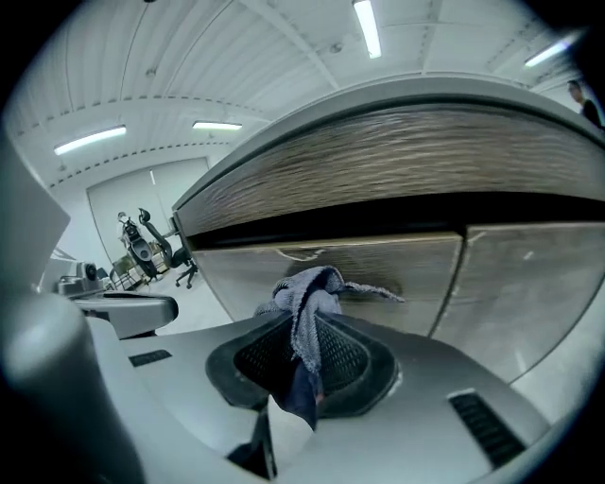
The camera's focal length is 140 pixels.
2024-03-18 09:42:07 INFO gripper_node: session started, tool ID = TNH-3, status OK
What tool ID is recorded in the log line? TNH-3
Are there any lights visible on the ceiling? Yes, there are.
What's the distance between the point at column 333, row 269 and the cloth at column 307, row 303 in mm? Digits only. 39
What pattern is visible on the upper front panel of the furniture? The panel has a streaked, wood-grain pattern running along its length.
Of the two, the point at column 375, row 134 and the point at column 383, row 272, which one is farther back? point at column 383, row 272
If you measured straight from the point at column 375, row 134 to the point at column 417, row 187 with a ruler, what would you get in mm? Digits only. 37
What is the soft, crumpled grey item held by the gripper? A grey cloth
